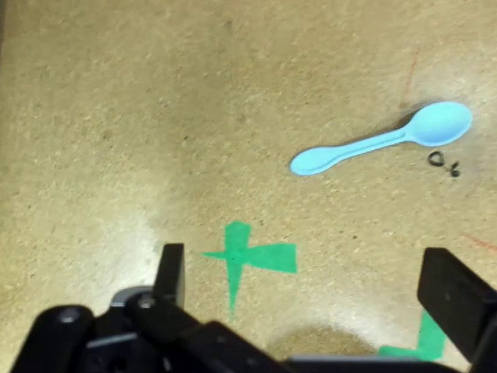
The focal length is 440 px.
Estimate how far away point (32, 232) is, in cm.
32.6
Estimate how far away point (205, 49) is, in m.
0.333
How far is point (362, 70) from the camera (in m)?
0.340
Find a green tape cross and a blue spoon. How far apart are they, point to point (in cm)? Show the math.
Green tape cross: at (272, 256), depth ≈ 33.8 cm
Blue spoon: at (440, 123), depth ≈ 33.6 cm
Difference in the image plane ≈ 16.6 cm
Depth difference = 33.8 - 33.6 = 0.2 cm
Straight-line distance = sqrt(difference in the image plane^2 + depth difference^2) = sqrt(16.6^2 + 0.2^2) = 16.6 cm
